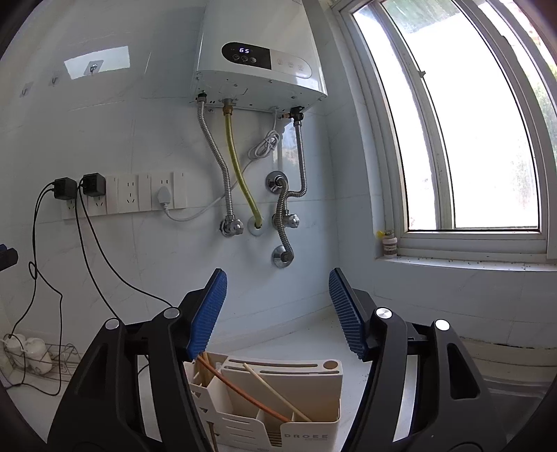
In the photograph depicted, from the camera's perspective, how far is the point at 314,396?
202 mm

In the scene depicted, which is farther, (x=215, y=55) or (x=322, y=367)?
(x=215, y=55)

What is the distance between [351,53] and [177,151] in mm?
700

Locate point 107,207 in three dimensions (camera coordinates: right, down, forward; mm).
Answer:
(-388, -30, 379)

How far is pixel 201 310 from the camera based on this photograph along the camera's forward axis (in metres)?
0.081

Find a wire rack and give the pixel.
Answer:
[59, 363]

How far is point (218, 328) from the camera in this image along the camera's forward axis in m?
0.504

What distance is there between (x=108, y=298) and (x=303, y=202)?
1.977ft

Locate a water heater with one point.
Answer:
(261, 63)

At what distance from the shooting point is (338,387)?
19.6 centimetres

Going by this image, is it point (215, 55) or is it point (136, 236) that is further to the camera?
point (136, 236)

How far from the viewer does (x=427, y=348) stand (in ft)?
0.185

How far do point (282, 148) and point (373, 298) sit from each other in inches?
20.69

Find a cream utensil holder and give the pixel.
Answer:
(279, 410)

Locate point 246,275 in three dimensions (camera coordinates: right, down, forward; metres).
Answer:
(-0.081, 0.146, 0.547)

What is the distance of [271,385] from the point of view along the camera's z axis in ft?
0.695

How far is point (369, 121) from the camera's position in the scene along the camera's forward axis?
58.9 centimetres

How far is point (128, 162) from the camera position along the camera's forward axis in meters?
0.407

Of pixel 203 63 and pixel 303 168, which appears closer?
pixel 203 63

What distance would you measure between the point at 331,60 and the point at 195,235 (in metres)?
0.745
